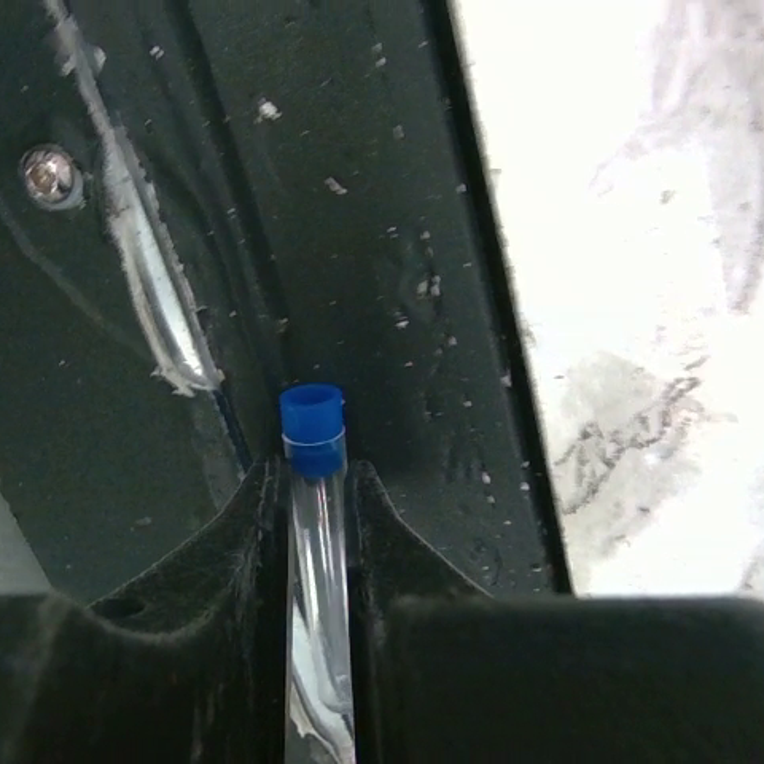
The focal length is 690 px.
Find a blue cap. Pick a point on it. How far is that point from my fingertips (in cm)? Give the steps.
Where the fingertips would meet: pixel (322, 473), depth ≈ 14.9 cm
Blue cap: pixel (311, 401), depth ≈ 14.0 cm
Ahead = object depth - fingertip depth = 14.0 - 14.9 = -0.9 cm
Right of the fingertips ≈ -0.2 cm
Down from the fingertips ≈ -1.6 cm
Distance = √(ahead² + right² + down²) = √((-0.9)² + (-0.2)² + (-1.6)²) = 1.8 cm
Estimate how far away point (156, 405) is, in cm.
14.9
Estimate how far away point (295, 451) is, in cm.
14.1
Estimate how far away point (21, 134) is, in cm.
12.9
